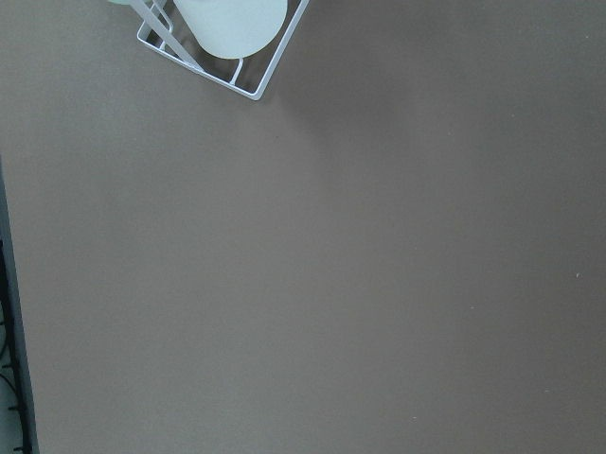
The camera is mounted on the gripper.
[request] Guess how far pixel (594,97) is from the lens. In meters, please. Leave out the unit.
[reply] 0.373
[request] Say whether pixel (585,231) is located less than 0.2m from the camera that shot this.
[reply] no
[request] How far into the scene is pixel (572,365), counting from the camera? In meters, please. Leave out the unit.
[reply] 0.367
